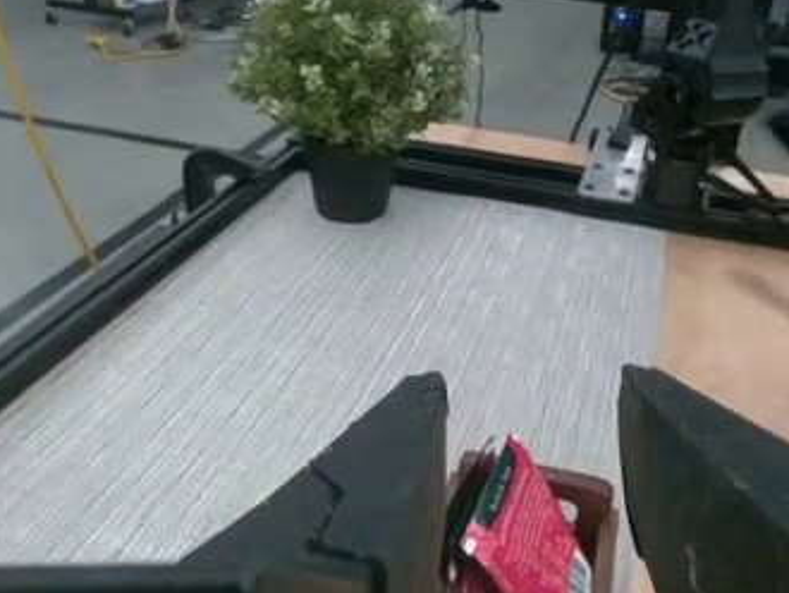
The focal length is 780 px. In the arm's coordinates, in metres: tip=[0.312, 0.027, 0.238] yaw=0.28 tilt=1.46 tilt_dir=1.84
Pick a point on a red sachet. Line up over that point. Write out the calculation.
Red sachet: pixel (524, 548)
Where the gripper would land: below the image
Gap right in the image ≈ 0.026 m
Gap up in the image ≈ 0.116 m
Image right, in the arm's axes = (cos(yaw), sin(yaw)) = (cos(0.28), sin(0.28)) = (0.961, 0.276)
Image up, in the arm's axes = (-sin(yaw), cos(yaw)) = (-0.276, 0.961)
Move = gap right × image right + gap up × image up = 0.026 × (0.961, 0.276) + 0.116 × (-0.276, 0.961) = (-0.007, 0.119) m
Goal = tip + move = (0.312, 0.027) + (-0.007, 0.119) = (0.305, 0.146) m
Length of the move = √((-0.007)² + 0.119²) = 0.119 m
Lined up already (within 0.02 m)? 0.119 ≥ 0.02, so no
